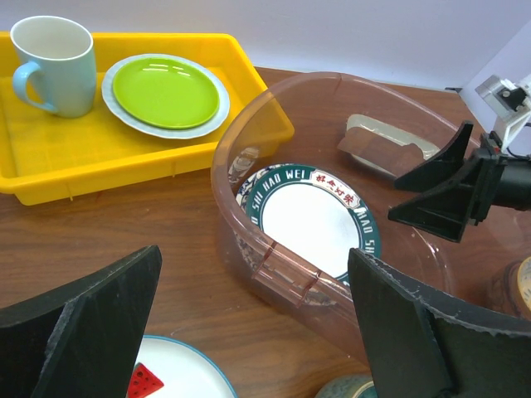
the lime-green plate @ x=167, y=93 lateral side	left
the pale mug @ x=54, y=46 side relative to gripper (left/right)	left
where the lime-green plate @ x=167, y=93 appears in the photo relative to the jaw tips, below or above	above
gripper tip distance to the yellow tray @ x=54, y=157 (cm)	37.9
